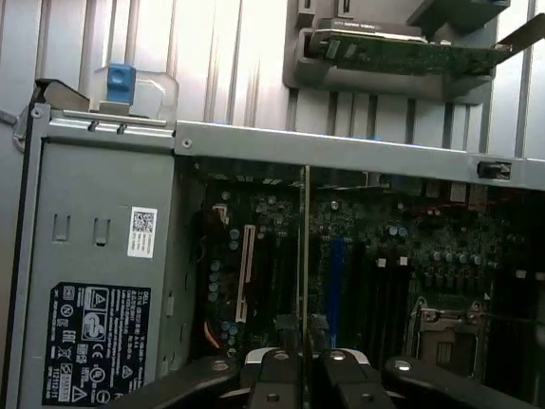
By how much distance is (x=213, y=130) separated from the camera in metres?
0.19

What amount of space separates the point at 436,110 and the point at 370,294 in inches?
7.71

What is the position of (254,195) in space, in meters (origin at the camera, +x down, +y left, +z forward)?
(-0.009, 0.016, 0.346)

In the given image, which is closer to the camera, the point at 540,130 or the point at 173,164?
the point at 173,164

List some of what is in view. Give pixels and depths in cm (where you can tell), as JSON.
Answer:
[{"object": "computer case", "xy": [361, 155], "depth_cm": 19.6}, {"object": "expansion card", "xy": [407, 56], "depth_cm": 30.8}, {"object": "ram", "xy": [307, 253]}, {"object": "worktop", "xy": [217, 45], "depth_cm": 35.6}, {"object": "processor socket", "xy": [445, 334], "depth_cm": 35.4}, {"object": "motherboard", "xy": [264, 216], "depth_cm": 34.7}]

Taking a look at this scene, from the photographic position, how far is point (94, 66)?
0.35m

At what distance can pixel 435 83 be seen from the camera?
0.37 metres

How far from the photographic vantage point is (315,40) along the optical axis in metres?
0.30

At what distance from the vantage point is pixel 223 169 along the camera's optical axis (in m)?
0.25

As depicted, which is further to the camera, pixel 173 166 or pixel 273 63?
pixel 273 63

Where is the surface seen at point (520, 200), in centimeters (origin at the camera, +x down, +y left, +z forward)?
(-0.4, -23.6, 34.5)

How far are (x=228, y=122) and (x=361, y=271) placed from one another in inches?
7.44

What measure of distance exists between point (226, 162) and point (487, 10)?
29.6 cm

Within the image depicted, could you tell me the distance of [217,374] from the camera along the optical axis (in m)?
0.09

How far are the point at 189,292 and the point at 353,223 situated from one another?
161 mm

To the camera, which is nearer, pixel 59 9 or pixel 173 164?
pixel 173 164

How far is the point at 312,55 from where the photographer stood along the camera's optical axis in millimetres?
326

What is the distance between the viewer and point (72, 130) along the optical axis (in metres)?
0.19
